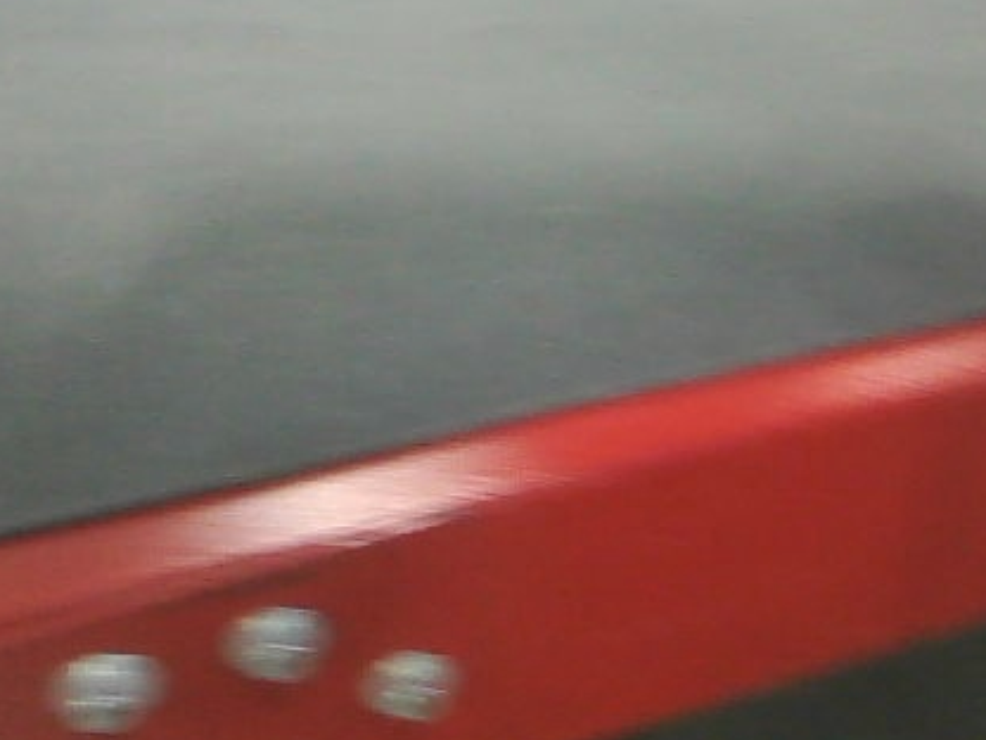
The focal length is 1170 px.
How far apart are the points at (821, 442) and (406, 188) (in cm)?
23.5
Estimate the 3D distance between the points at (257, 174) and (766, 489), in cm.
29.5
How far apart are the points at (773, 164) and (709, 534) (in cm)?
21.3
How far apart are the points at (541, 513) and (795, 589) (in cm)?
9.7
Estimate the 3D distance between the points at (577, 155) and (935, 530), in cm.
23.9
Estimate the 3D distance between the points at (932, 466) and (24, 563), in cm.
26.0
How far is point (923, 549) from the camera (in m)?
0.384
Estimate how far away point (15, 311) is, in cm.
40.7
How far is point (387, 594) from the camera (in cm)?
30.6
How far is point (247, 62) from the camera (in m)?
0.696
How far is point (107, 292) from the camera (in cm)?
42.0
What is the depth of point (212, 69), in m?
0.683
